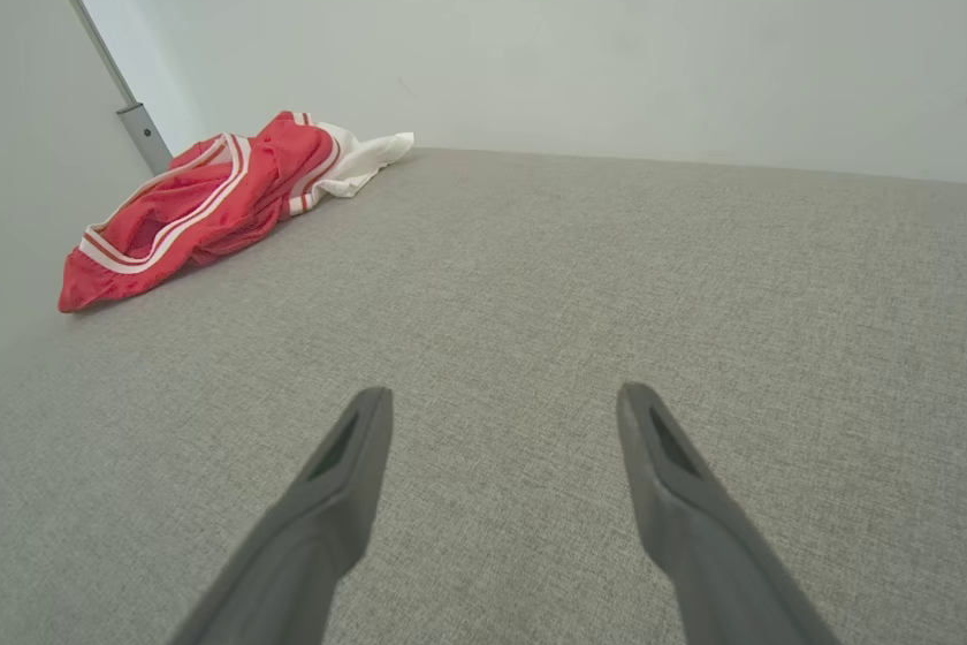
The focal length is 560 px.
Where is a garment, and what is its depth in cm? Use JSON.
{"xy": [202, 210], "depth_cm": 39.9}
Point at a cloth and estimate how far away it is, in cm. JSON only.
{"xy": [248, 194], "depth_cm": 39.7}
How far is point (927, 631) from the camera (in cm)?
14.1
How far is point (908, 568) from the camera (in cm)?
15.2
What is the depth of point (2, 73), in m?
0.77
